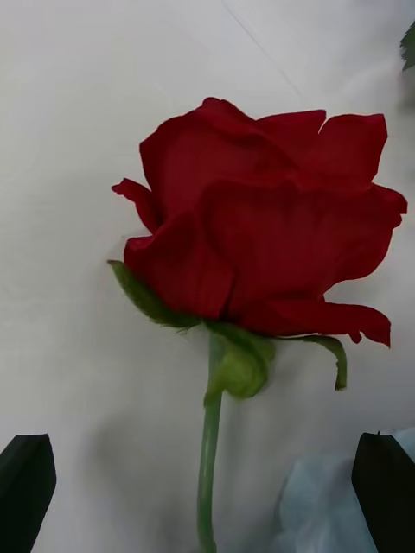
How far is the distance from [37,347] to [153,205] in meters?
0.08

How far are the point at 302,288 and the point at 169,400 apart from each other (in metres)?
0.08

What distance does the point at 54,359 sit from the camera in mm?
133

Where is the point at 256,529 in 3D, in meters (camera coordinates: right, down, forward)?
(0.020, 0.098, 0.130)

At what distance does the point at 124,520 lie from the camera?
4.96 inches

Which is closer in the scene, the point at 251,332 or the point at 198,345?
the point at 251,332

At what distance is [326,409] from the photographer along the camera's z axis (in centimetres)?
14.1

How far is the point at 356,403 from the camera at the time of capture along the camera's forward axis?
0.469 ft

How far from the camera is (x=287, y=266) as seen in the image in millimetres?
85

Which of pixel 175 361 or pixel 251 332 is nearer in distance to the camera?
pixel 251 332

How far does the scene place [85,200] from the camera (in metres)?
0.14

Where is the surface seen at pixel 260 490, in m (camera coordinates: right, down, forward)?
(0.022, 0.085, 0.133)

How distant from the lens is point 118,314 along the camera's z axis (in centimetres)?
13.9

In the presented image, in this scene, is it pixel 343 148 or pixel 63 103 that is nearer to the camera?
pixel 343 148

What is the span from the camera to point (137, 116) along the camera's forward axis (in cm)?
15.5

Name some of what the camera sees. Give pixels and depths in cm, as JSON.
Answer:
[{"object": "bloom", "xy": [259, 226], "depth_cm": 8.0}, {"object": "rose stem", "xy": [207, 467], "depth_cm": 13.2}]

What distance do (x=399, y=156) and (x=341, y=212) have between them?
0.11 metres

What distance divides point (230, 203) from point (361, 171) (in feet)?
0.11
